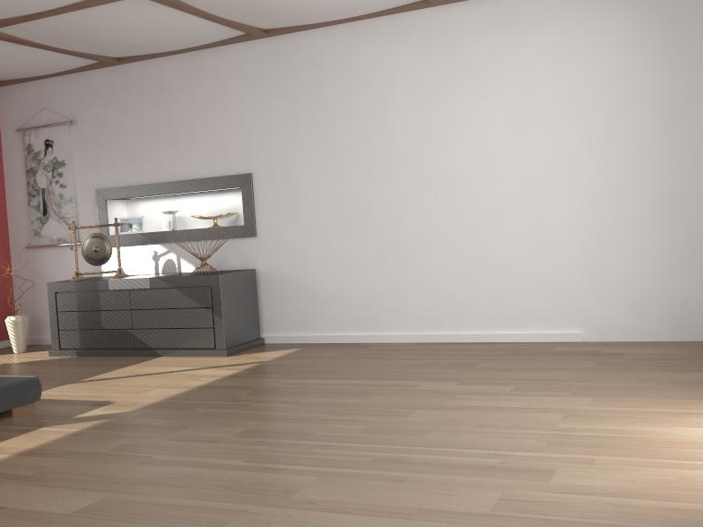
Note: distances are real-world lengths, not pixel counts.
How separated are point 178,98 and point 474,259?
2842 mm

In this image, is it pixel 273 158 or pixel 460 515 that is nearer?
pixel 460 515

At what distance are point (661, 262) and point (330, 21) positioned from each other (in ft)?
9.22

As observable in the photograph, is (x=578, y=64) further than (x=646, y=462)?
Yes

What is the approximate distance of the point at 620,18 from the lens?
16.7 ft

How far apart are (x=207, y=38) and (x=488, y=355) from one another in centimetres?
307

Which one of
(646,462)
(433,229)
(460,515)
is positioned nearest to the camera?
(460,515)

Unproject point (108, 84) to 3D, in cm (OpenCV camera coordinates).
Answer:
(-210, -155, 690)

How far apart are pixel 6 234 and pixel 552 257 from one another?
199 inches

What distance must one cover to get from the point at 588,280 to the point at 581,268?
0.31 feet

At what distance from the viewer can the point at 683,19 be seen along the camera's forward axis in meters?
4.93

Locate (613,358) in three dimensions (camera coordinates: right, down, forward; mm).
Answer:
(1562, 563, 4725)

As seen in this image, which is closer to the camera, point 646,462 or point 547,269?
point 646,462

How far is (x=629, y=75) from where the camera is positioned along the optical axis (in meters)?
5.10

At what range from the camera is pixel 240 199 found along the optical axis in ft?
22.0

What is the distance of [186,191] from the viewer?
21.7 ft

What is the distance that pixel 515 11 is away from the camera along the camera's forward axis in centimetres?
537

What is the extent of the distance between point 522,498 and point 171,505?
3.88 ft

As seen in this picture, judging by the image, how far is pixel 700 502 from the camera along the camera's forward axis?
241 centimetres

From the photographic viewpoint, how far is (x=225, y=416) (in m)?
4.02

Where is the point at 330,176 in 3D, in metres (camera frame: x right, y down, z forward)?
(-0.16, -0.67, 6.07)

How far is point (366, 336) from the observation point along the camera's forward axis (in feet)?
19.8

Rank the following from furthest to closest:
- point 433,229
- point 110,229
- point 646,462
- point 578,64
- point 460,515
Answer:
point 110,229, point 433,229, point 578,64, point 646,462, point 460,515
